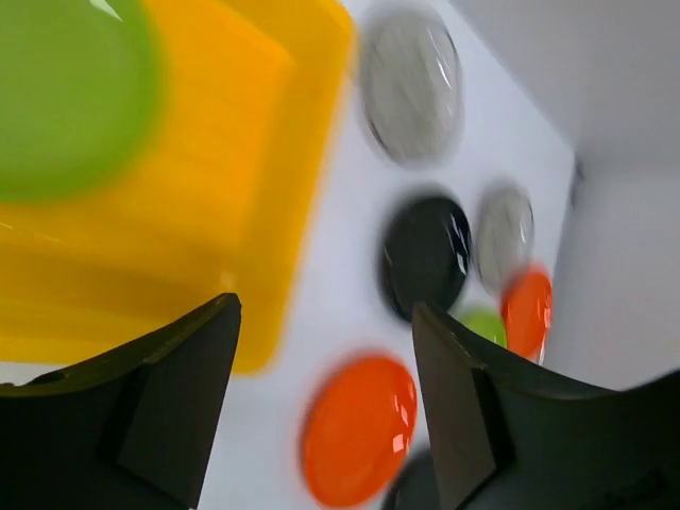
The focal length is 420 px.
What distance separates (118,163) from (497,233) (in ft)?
1.529

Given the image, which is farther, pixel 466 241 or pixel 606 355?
pixel 606 355

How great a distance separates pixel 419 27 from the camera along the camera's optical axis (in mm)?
397

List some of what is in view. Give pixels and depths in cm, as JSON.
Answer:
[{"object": "lime green round plastic plate", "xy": [64, 95], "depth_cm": 21.7}]

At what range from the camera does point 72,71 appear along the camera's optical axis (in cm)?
21.9

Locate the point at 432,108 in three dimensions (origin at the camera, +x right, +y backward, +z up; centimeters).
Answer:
(9.8, -43.8, 15.8)

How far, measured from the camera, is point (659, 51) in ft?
1.557

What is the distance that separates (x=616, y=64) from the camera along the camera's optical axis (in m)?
0.511

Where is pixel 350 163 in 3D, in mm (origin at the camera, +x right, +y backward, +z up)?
(9, -371, 85)

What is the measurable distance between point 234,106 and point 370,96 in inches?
5.46

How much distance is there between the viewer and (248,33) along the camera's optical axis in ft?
0.942

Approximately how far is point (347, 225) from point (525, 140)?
36.4 centimetres

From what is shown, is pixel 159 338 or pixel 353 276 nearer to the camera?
pixel 159 338

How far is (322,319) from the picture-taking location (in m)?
0.367

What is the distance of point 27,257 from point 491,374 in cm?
24.0

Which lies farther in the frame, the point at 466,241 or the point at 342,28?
the point at 466,241

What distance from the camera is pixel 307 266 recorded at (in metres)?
0.350

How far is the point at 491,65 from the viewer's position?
20.18 inches
